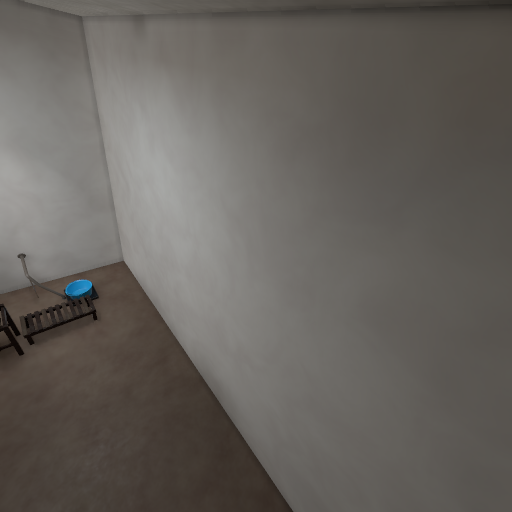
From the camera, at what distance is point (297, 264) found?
107.0 centimetres

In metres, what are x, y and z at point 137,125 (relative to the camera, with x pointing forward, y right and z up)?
(1.916, -0.897, 0.988)

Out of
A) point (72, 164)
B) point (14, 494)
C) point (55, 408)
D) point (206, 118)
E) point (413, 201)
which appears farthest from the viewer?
point (72, 164)

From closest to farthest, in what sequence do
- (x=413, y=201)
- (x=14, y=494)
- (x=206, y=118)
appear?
(x=413, y=201), (x=206, y=118), (x=14, y=494)

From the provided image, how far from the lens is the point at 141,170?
2.12m

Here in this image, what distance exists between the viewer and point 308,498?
156.0 centimetres

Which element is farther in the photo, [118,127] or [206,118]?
[118,127]

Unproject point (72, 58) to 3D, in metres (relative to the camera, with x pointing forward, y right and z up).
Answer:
(2.241, -1.625, 1.749)

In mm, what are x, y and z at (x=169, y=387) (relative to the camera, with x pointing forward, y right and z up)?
(2314, -791, -1202)

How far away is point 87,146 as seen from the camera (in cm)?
264.5

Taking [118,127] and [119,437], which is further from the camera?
[118,127]

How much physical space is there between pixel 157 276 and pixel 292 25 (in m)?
2.34

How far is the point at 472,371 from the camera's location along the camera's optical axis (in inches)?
27.15

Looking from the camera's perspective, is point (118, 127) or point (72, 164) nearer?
point (118, 127)

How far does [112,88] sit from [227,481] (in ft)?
10.46

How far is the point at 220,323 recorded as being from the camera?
180.1cm

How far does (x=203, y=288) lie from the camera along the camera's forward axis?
1850mm

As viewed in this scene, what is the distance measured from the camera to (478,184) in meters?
0.57

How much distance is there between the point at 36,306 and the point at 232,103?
3107 mm

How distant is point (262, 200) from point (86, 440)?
7.341 ft

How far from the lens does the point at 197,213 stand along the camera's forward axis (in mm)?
1600

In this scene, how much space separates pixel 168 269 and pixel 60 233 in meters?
1.62

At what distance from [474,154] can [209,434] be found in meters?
2.42
